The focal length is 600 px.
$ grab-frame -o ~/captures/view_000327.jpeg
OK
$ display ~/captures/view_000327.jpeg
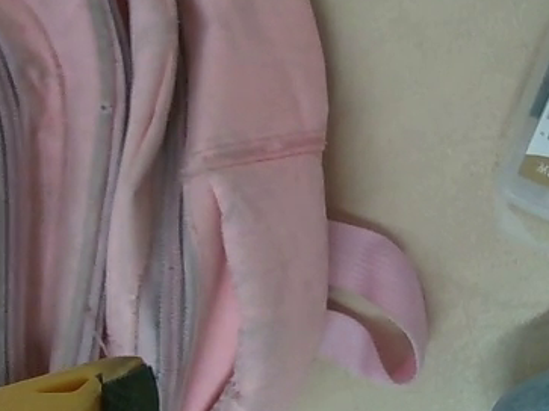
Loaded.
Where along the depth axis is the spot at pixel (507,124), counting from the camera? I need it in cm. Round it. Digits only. 19
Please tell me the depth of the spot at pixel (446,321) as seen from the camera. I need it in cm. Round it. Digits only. 22
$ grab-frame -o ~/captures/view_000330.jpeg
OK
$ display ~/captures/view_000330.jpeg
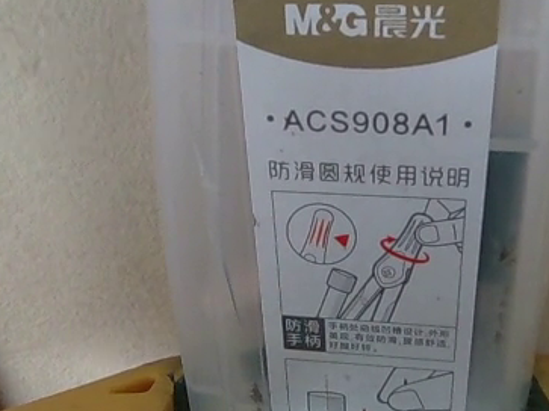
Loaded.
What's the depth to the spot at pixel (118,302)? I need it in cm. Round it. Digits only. 10
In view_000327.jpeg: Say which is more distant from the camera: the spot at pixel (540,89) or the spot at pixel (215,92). spot at pixel (215,92)
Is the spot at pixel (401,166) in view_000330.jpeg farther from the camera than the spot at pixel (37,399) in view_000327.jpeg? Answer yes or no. No
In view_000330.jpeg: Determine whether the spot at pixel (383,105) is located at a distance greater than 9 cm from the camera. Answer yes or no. No
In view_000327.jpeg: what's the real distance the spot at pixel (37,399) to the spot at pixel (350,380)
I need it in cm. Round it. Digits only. 19
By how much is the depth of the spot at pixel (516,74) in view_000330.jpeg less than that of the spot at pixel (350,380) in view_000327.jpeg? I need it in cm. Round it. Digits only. 19
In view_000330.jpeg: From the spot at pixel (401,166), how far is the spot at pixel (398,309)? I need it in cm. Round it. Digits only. 2
